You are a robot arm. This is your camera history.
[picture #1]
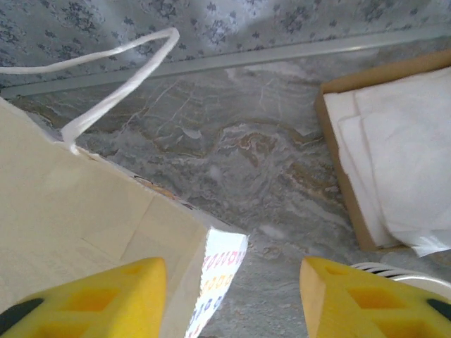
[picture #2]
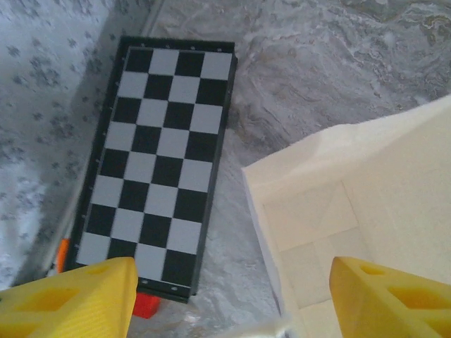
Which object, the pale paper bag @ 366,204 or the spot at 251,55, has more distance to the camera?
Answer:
spot at 251,55
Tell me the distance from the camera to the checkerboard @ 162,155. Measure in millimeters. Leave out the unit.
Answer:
379
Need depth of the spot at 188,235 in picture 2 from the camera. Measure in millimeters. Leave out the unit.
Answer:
353
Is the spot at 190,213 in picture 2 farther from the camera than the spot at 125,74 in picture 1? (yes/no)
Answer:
no
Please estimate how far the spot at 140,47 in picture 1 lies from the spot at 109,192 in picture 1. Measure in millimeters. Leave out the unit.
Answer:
373
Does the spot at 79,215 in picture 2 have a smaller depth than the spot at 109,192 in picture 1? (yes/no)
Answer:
no
